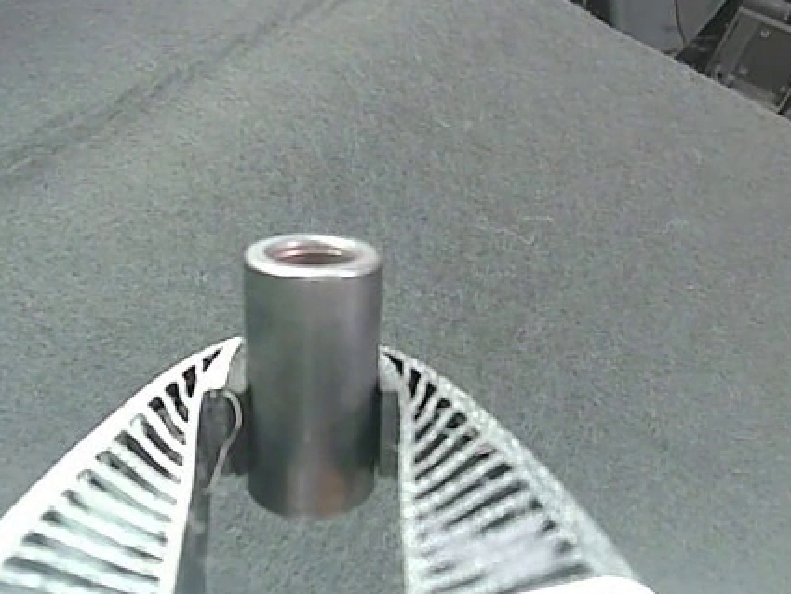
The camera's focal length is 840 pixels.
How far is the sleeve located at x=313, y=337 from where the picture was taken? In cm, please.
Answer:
approximately 12 centimetres
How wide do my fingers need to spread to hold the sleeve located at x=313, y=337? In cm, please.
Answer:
approximately 2 centimetres
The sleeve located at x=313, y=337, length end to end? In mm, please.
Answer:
approximately 41 millimetres
